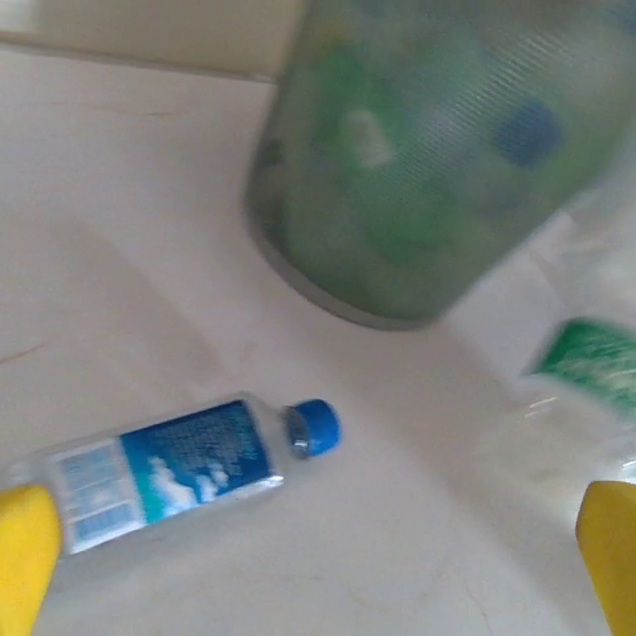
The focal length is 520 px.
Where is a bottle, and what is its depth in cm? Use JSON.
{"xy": [117, 482], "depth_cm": 21.3}
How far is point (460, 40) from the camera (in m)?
0.23
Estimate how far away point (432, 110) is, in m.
0.26
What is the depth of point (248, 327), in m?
0.35
